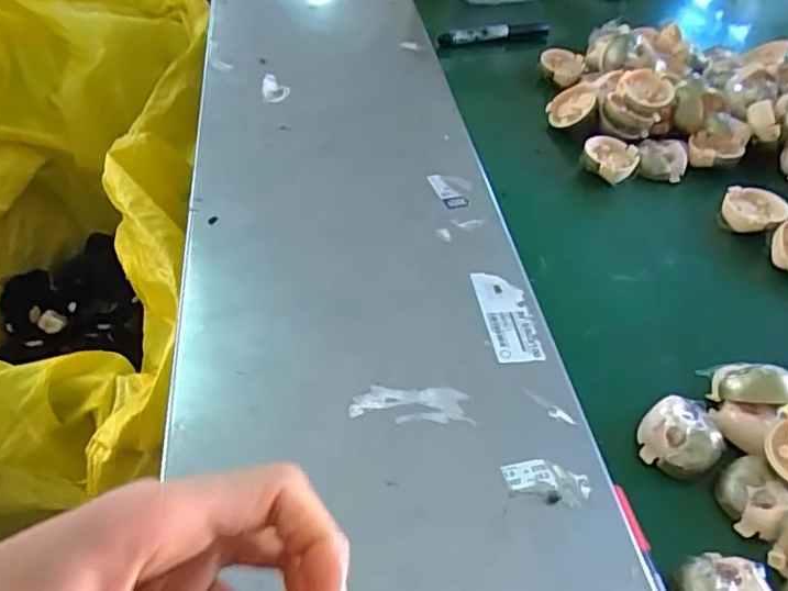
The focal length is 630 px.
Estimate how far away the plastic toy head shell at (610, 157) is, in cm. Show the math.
Opposite edges: (582, 148), (636, 169)
Real size ≈ 5.3 cm
Size in the image = √((636 − 582)² + (169 − 148)²) = 58 px
Depth = focal length × real size ÷ size in the image = 630 × 5.3 ÷ 58 = 57.6 cm
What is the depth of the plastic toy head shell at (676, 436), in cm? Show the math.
Opposite edges: (636, 438), (724, 438)
Real size ≈ 5.4 cm
Size in the image = 724 − 636 = 88 px
Depth = focal length × real size ÷ size in the image = 630 × 5.4 ÷ 88 = 38.7 cm
